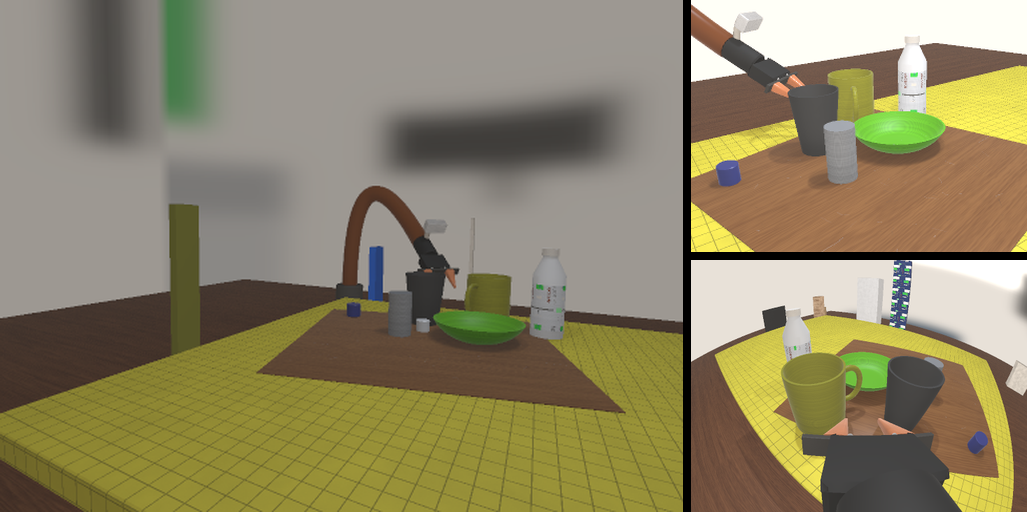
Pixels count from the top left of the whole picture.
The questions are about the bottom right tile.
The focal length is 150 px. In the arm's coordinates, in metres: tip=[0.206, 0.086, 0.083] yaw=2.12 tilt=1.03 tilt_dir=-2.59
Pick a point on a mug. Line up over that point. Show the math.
Mug: at (821, 397)
Where the gripper would land if lowered vertically: (858, 448)
Error right in the image ≈ -0.050 m
Error up in the image ≈ 0.021 m
Image right, in the arm's axes = (cos(yaw), sin(yaw)) = (cos(2.12), sin(2.12)) = (-0.522, 0.853)
Image up, in the arm's axes = (-sin(yaw), cos(yaw)) = (-0.853, -0.522)
Move = error right × image right + error up × image up = -0.050 × (-0.522, 0.853) + 0.021 × (-0.853, -0.522) = (0.008, -0.054) m
Target = tip + move = (0.206, 0.086) + (0.008, -0.054) = (0.214, 0.032) m
Length of the move = √(0.008² + (-0.054)²) = 0.055 m
Already lined up (within 0.02 m)? 0.055 ≥ 0.02, so no
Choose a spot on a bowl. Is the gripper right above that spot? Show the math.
Bowl: at (869, 371)
Where the gripper would land if lowered vertically: (858, 448)
Error right in the image ≈ 0.040 m
Error up in the image ≈ 0.217 m
Image right, in the arm's axes = (cos(yaw), sin(yaw)) = (cos(2.12), sin(2.12)) = (-0.522, 0.853)
Image up, in the arm's axes = (-sin(yaw), cos(yaw)) = (-0.853, -0.522)
Move = error right × image right + error up × image up = 0.040 × (-0.522, 0.853) + 0.217 × (-0.853, -0.522) = (-0.206, -0.079) m
Target = tip + move = (0.206, 0.086) + (-0.206, -0.079) = (0.000, 0.007) m
Length of the move = √((-0.206)² + (-0.079)²) = 0.221 m
Lined up (within 0.02 m)? 0.221 ≥ 0.02, so no
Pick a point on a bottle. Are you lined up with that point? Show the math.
Bottle: at (795, 335)
Where the gripper would land if lowered vertically: (858, 448)
Error right in the image ≈ -0.116 m
Error up in the image ≈ 0.152 m
Image right, in the arm's axes = (cos(yaw), sin(yaw)) = (cos(2.12), sin(2.12)) = (-0.522, 0.853)
Image up, in the arm's axes = (-sin(yaw), cos(yaw)) = (-0.853, -0.522)
Move = error right × image right + error up × image up = -0.116 × (-0.522, 0.853) + 0.152 × (-0.853, -0.522) = (-0.069, -0.178) m
Target = tip + move = (0.206, 0.086) + (-0.069, -0.178) = (0.137, -0.092) m
Length of the move = √((-0.069)² + (-0.178)²) = 0.191 m
Lined up (within 0.02 m)? 0.191 ≥ 0.02, so no
